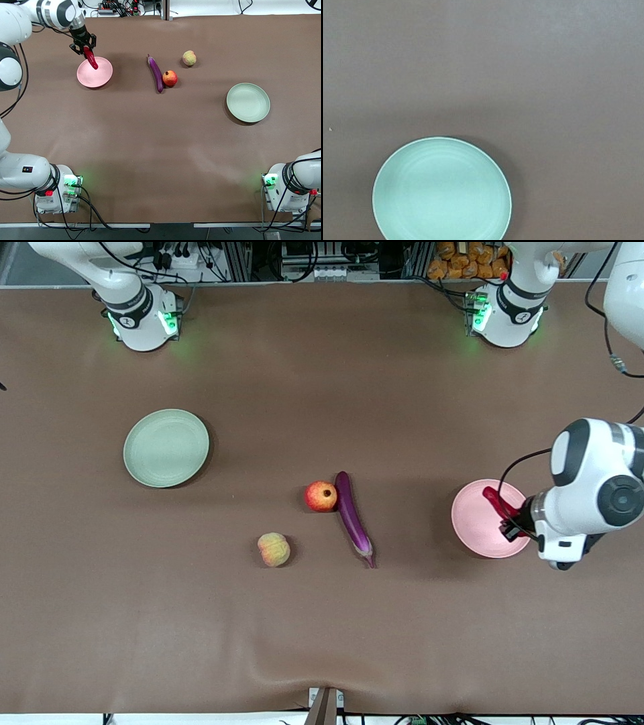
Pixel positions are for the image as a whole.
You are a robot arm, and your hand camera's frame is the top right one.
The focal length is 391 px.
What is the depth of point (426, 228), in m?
0.648
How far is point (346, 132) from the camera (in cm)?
62.6
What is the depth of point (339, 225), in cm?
66.0
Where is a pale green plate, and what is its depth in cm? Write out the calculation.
Pixel: (441, 202)
Edges: (372, 202), (511, 202)
Size in pixels = 511 - 372 = 139 px
Physical size ≈ 22.5 cm
Distance from the camera = focal length * physical size / size in pixels = 391 * 22.5 / 139 = 63.3 cm
